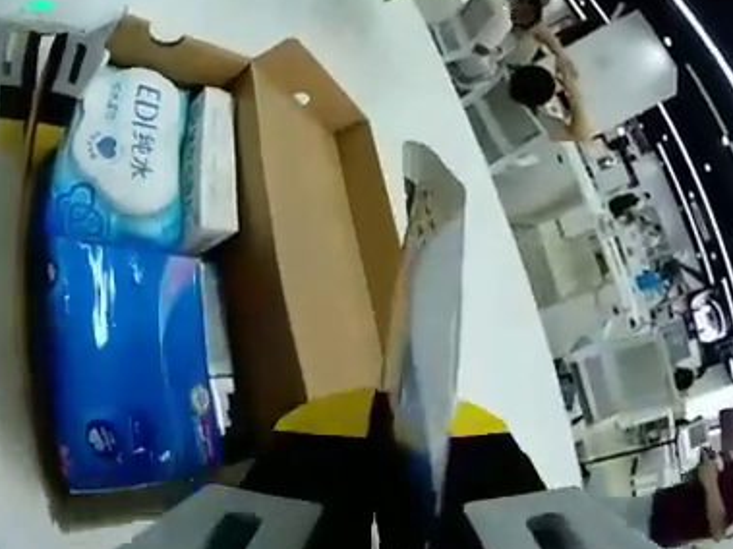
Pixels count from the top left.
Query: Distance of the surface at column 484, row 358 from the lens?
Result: 0.58 metres.
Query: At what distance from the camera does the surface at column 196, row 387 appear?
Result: 0.21 metres.
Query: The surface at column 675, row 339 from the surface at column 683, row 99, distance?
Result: 3.15 metres.
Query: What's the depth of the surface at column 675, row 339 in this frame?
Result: 2.33 metres.
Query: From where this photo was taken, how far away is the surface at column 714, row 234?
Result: 3.75 metres.
